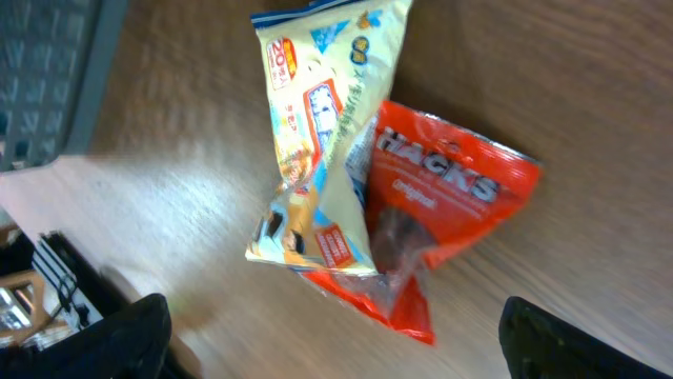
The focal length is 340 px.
How long is a straight line from the fingertips to the packet at column 452, row 182?
1: 24.1 centimeters
2: 15.8 centimeters
Answer: 2
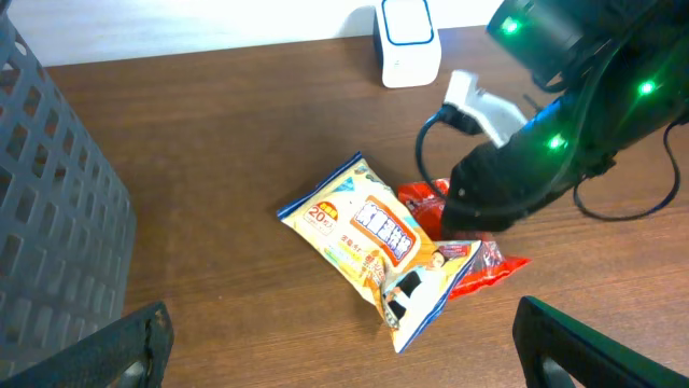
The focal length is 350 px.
How long is a straight line from the fingertips to the packet at column 352, row 220?
1: 18.8 centimeters
2: 48.3 centimeters
3: 30.1 centimeters
4: 77.3 centimeters
Answer: 3
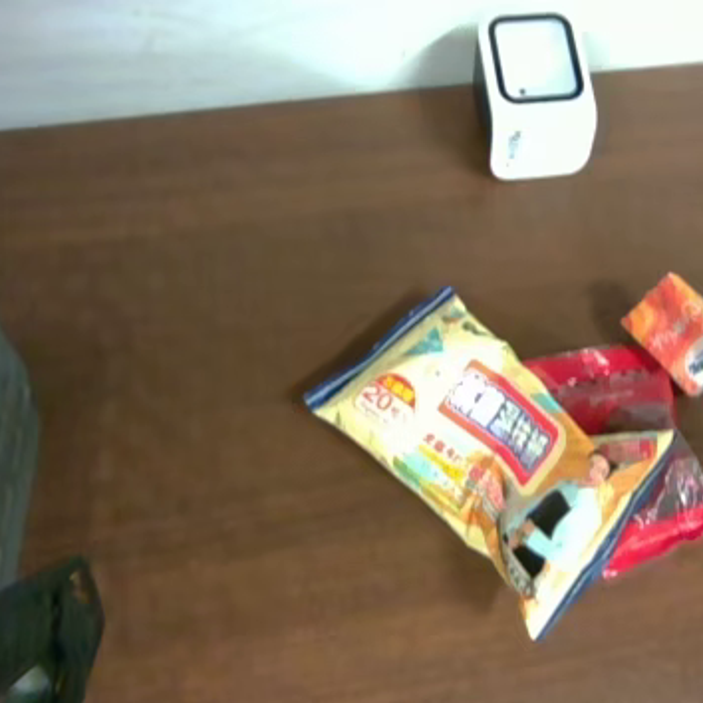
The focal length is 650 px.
How long is a straight line from the fingertips to the packet at column 439, row 404?
1: 13.3 centimeters
2: 31.5 centimeters
3: 8.6 centimeters
4: 20.4 centimeters
Answer: 2
